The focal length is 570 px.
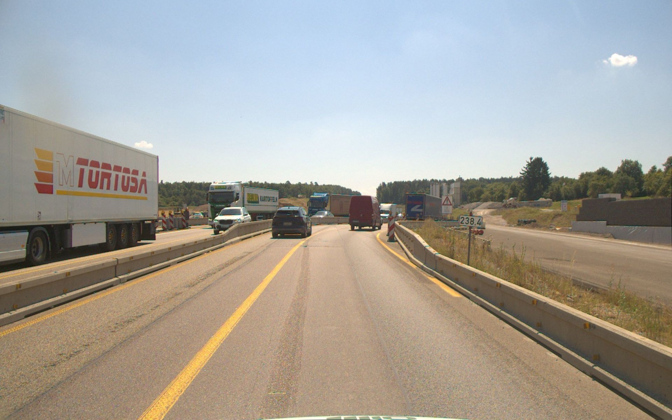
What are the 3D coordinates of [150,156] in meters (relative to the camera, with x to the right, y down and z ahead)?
(-8.82, -2.21, 26.06)

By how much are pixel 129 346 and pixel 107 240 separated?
16.2m

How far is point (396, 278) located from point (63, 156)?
37.3ft

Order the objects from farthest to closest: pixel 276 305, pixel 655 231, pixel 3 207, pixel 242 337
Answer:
1. pixel 655 231
2. pixel 3 207
3. pixel 276 305
4. pixel 242 337

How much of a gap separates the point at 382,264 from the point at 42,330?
32.9 feet

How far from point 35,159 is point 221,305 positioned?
9.92 m

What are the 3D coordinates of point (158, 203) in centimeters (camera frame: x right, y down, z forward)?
(-883, -14, 2723)

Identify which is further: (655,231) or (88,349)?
(655,231)

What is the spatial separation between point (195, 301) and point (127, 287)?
8.52ft

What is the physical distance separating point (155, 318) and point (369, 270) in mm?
7073

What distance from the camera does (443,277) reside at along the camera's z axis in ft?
41.2

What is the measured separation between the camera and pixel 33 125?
15.6 metres

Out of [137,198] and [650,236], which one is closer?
[137,198]

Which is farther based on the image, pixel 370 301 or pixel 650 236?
pixel 650 236

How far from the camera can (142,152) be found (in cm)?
2493

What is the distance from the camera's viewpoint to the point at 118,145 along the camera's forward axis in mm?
22070

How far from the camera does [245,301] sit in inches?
362

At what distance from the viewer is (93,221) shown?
64.4 ft

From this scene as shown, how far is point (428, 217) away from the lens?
2738 inches

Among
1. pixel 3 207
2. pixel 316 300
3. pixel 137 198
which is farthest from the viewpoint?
pixel 137 198

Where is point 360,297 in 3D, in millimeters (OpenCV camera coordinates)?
(331, 1502, 9820)

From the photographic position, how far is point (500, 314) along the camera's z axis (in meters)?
8.53

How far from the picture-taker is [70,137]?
17.9m
